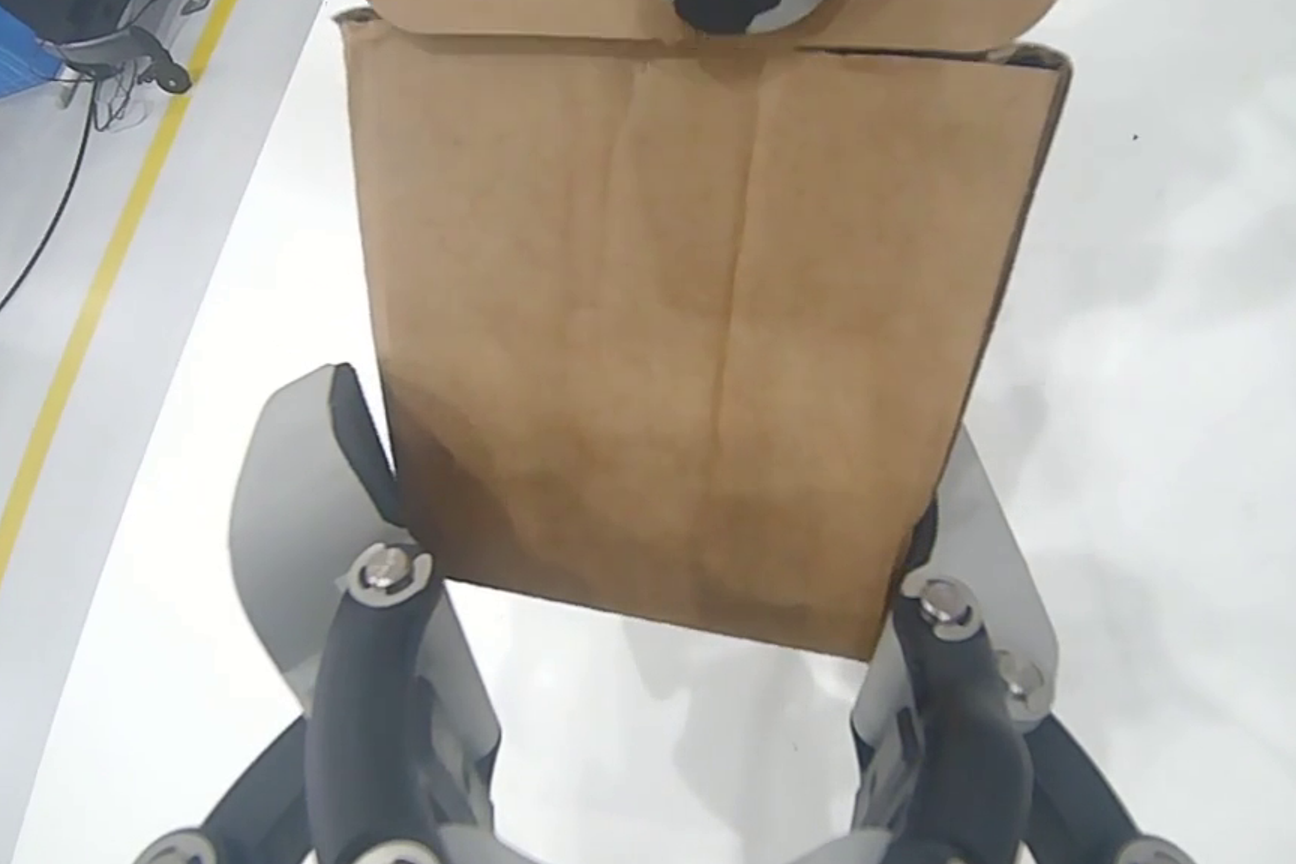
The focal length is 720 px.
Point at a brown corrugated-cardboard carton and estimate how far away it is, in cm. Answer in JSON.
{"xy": [686, 296], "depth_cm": 9.5}
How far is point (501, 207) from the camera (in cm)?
9.5
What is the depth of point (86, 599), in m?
1.267
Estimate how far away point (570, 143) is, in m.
0.090
